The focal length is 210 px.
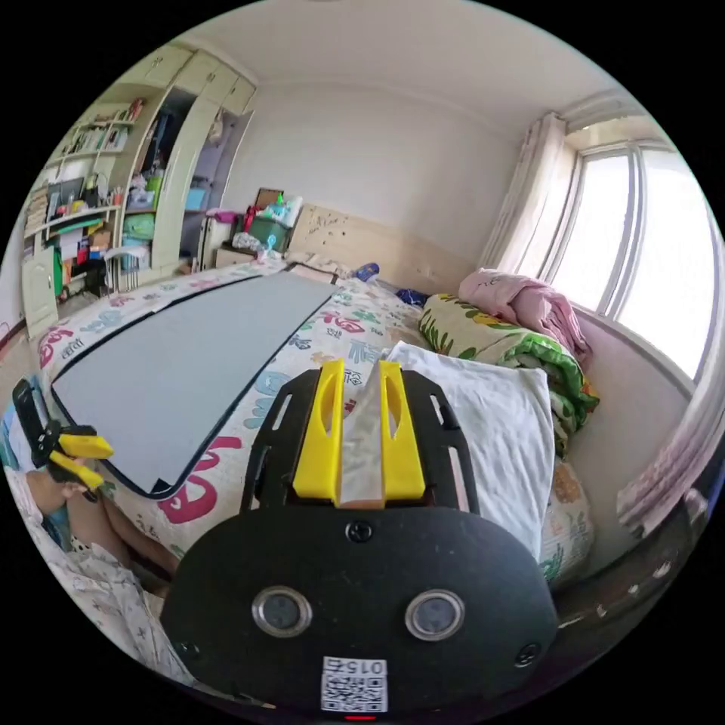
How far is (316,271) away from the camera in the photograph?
106.74 inches

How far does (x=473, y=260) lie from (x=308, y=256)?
8.875 feet

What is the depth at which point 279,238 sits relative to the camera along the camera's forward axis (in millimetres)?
3005

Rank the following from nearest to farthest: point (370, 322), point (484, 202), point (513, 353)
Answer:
point (513, 353) → point (370, 322) → point (484, 202)

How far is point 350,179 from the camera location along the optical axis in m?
2.654

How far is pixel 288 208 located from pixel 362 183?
50.39 inches

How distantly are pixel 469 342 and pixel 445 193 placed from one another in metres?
3.228

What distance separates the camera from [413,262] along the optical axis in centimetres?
316.5

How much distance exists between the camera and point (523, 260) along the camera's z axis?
1928 mm

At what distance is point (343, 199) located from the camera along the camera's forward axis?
9.303 ft

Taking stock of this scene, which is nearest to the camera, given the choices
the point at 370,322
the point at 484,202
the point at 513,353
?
the point at 513,353

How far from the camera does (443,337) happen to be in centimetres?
126.0

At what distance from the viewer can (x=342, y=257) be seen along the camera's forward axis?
323.5 cm

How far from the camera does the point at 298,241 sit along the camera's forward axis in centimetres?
317.6

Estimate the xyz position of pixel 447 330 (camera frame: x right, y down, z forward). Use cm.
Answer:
(54.3, -25.5, 126.4)

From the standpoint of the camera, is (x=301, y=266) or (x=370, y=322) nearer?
(x=370, y=322)

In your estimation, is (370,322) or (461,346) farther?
(370,322)

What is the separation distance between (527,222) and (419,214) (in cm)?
169.3

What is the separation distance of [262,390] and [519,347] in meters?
1.038

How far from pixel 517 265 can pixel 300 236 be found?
10.847 ft

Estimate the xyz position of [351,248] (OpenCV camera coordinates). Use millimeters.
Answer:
(-159, -2016, 3165)

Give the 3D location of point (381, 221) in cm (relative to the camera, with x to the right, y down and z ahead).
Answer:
(33.1, -240.1, 293.7)

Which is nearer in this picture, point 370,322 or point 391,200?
point 370,322
